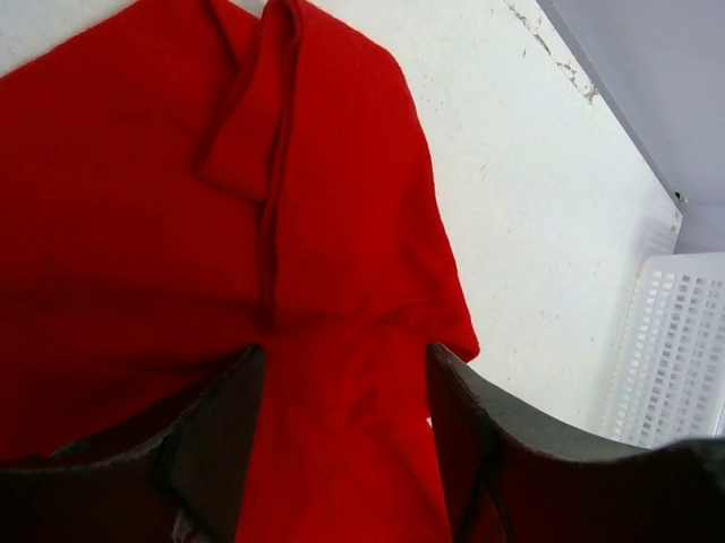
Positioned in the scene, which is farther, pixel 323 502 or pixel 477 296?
pixel 477 296

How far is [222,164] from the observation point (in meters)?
0.116

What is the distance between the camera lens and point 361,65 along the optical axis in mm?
130

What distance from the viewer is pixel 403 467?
6.99 inches

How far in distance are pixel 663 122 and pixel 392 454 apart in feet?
1.369

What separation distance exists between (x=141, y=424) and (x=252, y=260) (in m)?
0.056

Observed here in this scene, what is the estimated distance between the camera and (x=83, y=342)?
10.3 cm

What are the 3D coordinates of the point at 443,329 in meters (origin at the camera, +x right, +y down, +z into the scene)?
(0.030, 0.023, 0.183)

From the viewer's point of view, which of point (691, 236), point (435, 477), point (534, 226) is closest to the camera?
point (435, 477)

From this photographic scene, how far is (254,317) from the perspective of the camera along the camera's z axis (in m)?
0.132

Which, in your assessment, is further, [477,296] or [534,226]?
[534,226]

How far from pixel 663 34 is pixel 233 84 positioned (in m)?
0.297

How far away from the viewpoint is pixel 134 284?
0.108 metres

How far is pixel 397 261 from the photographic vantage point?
0.526ft

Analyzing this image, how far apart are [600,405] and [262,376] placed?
0.496 metres

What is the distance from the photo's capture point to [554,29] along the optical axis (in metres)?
0.252

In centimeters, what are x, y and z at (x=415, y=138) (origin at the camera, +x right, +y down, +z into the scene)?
(1.5, -4.6, 15.0)

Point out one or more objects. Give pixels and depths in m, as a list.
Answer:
- basket (680, 352): 0.461 m
